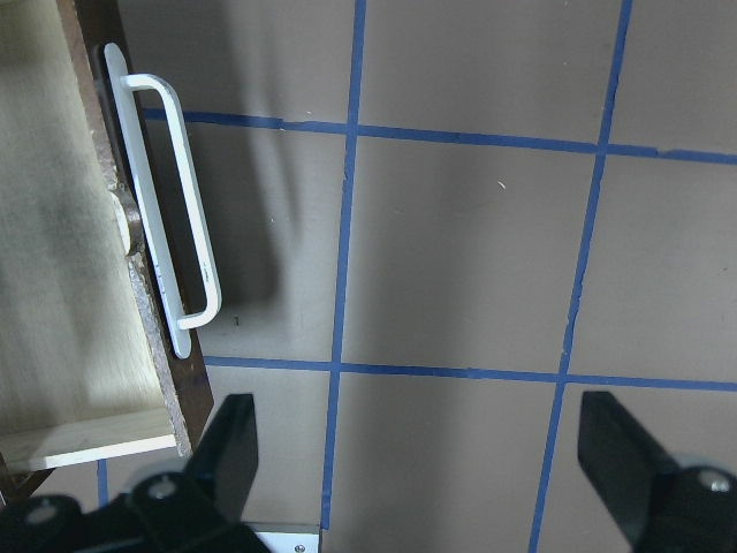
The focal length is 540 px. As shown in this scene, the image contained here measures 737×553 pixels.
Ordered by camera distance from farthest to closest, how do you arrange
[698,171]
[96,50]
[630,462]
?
[698,171] > [96,50] > [630,462]

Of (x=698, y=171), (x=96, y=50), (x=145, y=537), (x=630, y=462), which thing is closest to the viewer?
(x=145, y=537)

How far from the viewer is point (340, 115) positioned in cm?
49.1

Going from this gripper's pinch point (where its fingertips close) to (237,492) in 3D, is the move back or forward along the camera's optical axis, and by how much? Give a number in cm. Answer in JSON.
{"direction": "back", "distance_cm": 3.3}

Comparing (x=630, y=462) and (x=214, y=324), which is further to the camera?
(x=214, y=324)

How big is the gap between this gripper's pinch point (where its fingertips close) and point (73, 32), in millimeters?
289

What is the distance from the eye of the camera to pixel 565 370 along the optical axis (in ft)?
1.850

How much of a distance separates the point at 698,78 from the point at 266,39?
397 millimetres

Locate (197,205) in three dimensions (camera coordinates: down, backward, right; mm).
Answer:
(-45, -350, -117)

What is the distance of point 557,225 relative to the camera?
1.726ft

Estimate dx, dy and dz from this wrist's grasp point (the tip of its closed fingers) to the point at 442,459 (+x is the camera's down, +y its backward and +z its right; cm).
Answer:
(16.0, -42.2, 5.9)

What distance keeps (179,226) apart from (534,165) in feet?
1.117

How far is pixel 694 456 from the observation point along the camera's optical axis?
23.55 inches

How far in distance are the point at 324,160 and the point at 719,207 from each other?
39.0cm

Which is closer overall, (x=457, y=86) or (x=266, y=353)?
(x=457, y=86)

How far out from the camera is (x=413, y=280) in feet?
1.744

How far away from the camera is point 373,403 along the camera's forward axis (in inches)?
22.10

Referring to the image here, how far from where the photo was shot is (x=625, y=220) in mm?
529

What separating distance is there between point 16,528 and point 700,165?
1.927 feet

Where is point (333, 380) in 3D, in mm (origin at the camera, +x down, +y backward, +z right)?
(109, -553, -46)

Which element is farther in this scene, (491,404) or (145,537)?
(491,404)

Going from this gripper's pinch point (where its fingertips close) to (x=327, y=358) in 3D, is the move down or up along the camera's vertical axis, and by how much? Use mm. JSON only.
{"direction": "down", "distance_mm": 47}

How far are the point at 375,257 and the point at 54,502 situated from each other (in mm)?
434

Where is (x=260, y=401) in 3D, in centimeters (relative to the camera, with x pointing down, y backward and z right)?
(13.0, -55.3, -12.0)

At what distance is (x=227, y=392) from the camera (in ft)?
1.801

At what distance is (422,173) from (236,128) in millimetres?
175

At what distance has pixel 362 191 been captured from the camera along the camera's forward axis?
508 millimetres
